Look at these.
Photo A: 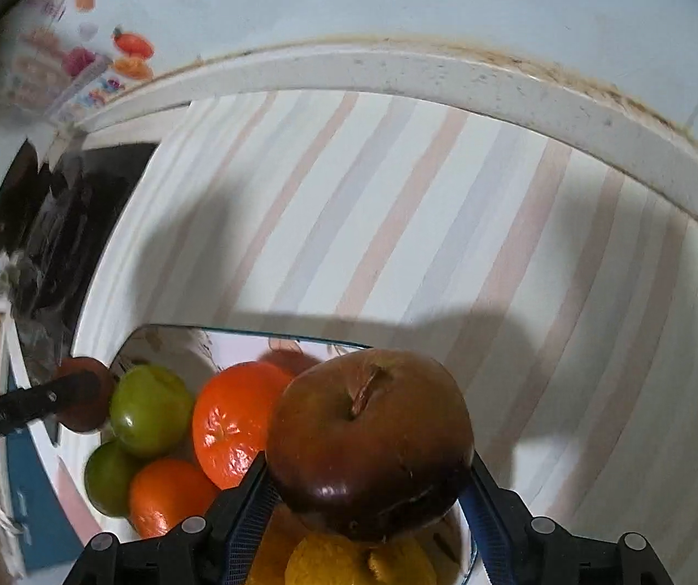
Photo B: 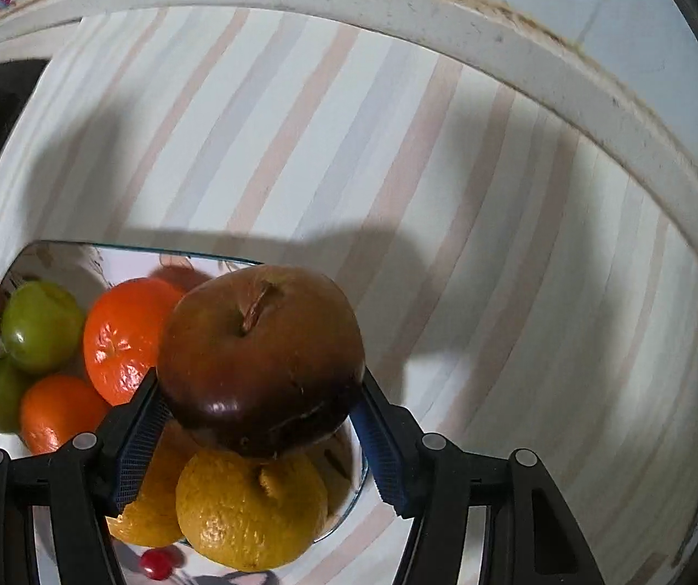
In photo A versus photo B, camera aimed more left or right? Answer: Left.
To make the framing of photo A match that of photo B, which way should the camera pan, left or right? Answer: Right.
